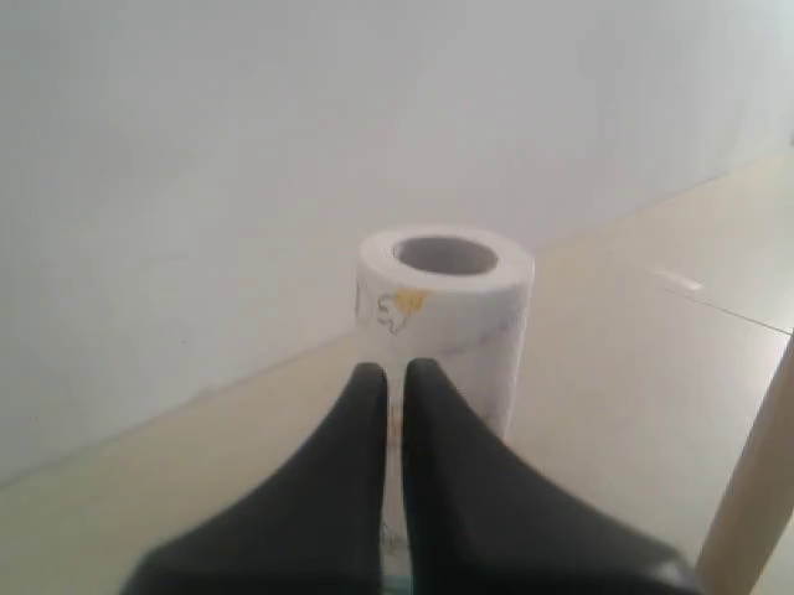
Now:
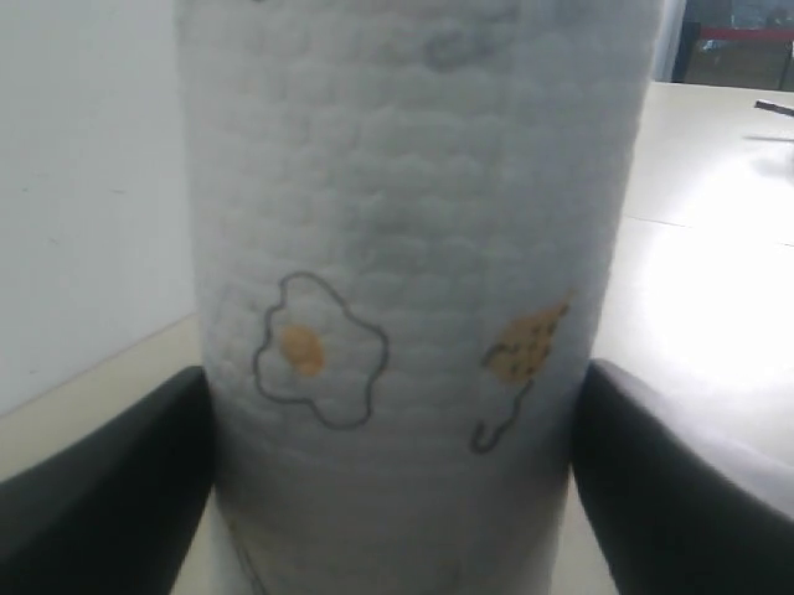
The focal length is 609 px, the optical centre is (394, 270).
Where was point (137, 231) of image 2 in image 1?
[325, 285]
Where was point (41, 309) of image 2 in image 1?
[269, 329]
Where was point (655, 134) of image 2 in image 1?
[776, 216]
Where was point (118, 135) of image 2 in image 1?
[325, 230]
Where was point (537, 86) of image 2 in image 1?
[479, 368]
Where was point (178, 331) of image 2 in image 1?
[338, 349]
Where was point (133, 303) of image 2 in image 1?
[316, 328]
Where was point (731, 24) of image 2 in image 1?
out of view
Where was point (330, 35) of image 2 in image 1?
[426, 349]
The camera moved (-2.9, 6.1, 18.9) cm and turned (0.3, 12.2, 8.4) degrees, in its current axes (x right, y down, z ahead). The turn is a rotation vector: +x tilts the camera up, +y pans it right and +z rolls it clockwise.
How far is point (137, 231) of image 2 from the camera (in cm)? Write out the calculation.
In image 1: (325, 285)
Lens distortion: small
Corrected for the turn = (325, 285) rotated by (-0.3, -12.2, -8.4) degrees = (192, 309)
Parallax in y = 309 - 231 = 78 px
Pixels from centre = 309 - 270 = 39 px
Depth = (focal length × move down - pixels from centre × move ahead) / parallax = (609 × 6.1 - 39 × 18.9) / 78 = (3714.9 - 737.1) / 78 = 2977.8 / 78 = 38.2 cm
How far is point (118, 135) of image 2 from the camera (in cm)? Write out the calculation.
In image 1: (325, 230)
Lens distortion: small
Corrected for the turn = (325, 230) rotated by (-0.3, -12.2, -8.4) degrees = (184, 252)
Parallax in y = 252 - 135 = 117 px
Pixels from centre = 252 - 270 = -18 px
Depth = (focal length × move down - pixels from centre × move ahead) / parallax = (609 × 6.1 - (-18) × 18.9) / 117 = (3714.9 - (-340.2)) / 117 = 4055.1 / 117 = 34.7 cm
